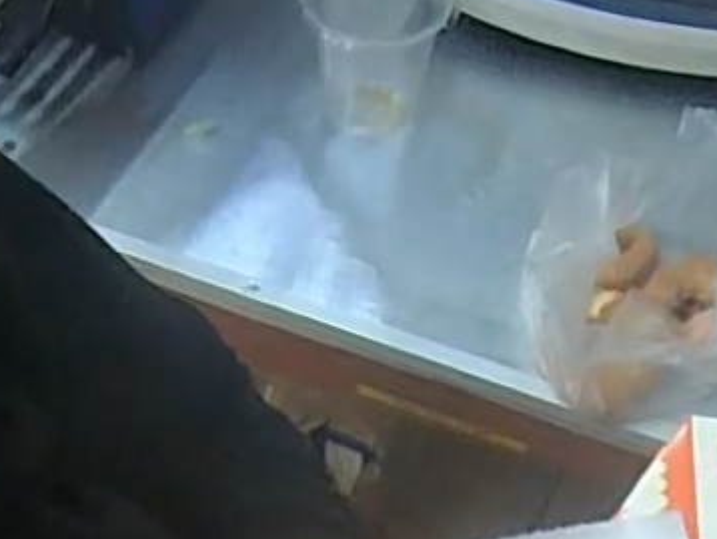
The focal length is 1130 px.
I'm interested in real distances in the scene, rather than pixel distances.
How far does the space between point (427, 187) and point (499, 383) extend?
0.487ft

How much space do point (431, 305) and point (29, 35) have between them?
319 millimetres

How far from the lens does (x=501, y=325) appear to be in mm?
662

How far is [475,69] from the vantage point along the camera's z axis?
726 millimetres

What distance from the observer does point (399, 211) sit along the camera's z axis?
0.706 meters

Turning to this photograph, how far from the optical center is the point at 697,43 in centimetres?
71.0

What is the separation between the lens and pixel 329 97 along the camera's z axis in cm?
74.4

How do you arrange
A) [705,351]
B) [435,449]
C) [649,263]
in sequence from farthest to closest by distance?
1. [435,449]
2. [649,263]
3. [705,351]

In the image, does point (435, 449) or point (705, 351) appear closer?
point (705, 351)

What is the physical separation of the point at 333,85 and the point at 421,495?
0.485m

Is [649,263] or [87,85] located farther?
[87,85]

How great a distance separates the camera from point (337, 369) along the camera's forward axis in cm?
69.0

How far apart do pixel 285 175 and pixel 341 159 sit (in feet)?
0.122

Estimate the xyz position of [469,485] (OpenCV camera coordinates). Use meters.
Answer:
(0.105, 0.204, 1.053)

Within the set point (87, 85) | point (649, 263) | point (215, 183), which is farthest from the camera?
point (87, 85)

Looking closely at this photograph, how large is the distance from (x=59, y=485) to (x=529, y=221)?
472mm

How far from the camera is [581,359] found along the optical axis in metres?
0.587

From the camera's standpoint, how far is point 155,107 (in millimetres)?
827

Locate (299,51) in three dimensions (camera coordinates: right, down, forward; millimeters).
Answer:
(-40, -148, 774)

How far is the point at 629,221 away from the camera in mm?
666

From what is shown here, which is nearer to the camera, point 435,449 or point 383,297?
point 383,297

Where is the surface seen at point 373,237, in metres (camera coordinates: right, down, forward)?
(0.009, -0.020, 0.697)

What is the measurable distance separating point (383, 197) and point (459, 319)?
0.097m
